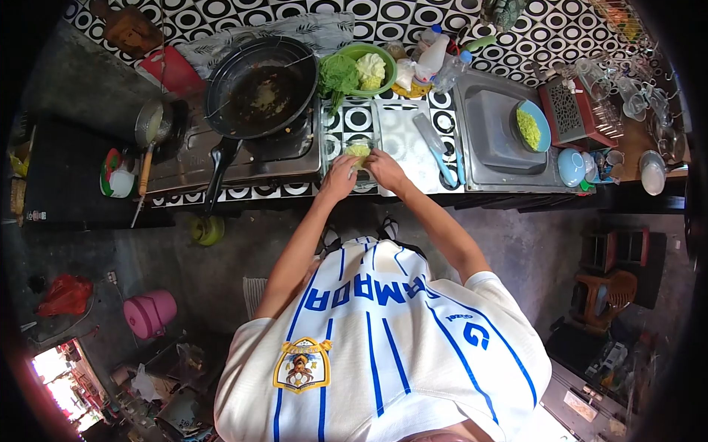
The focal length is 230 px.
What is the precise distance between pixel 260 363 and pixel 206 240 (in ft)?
4.586

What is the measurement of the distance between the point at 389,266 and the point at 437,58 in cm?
59.9

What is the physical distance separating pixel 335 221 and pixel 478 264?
1193 millimetres

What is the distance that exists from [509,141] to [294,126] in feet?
2.503

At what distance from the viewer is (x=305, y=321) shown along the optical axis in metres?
0.276

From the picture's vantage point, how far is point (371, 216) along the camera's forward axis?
1.533 metres

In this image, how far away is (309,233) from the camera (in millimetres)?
501

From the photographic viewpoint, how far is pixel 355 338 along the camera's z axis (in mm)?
233

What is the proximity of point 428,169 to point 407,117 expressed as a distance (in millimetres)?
187

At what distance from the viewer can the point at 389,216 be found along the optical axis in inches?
60.24

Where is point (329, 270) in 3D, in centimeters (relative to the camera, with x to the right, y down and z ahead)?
(-4.6, 9.5, 43.0)

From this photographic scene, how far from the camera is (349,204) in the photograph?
1.546 m

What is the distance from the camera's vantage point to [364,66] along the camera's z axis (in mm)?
616

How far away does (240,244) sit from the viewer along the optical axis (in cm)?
156.8

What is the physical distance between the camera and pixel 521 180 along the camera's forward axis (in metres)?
0.733

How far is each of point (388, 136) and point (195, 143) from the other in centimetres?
80.0

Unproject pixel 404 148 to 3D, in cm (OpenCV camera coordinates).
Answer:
(16.1, -23.3, 69.8)

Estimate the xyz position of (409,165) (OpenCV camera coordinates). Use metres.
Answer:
(0.178, -0.177, 0.704)
